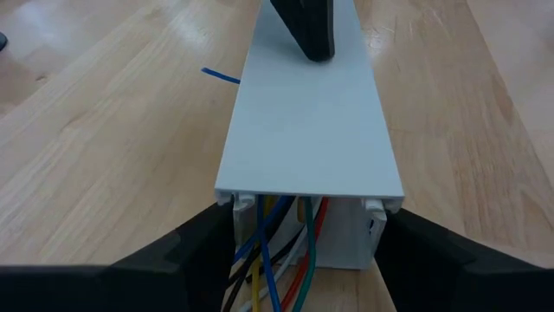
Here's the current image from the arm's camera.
Find the distance between the surface at x=325, y=27 and the camera.
Answer: 11.0 cm
The surface at x=505, y=102 or the surface at x=437, y=263: which one is nearer the camera?
Answer: the surface at x=437, y=263
checking depth order, the surface at x=381, y=252 or the surface at x=405, y=152 nearer the camera?
Answer: the surface at x=381, y=252
Estimate how far from the lens the surface at x=442, y=54 is.
Answer: 20.6 cm
